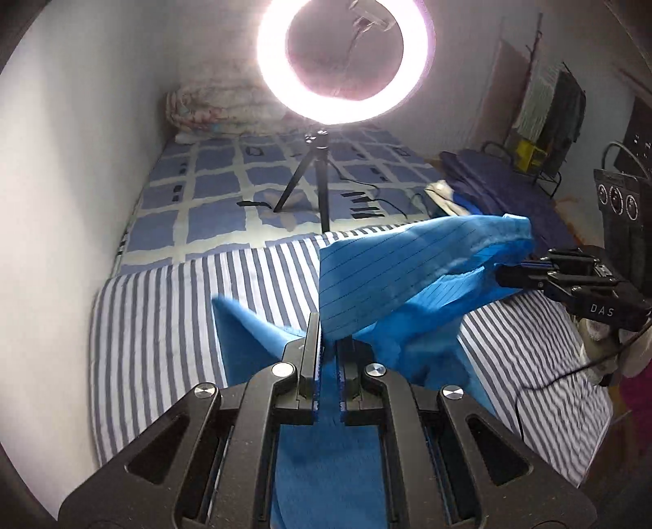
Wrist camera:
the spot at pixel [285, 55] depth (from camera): 260 millimetres
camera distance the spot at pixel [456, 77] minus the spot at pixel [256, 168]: 695 millimetres
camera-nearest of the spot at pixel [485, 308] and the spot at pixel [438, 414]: The spot at pixel [438, 414]
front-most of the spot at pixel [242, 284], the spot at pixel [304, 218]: The spot at pixel [242, 284]
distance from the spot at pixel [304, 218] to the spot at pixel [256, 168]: 275 millimetres
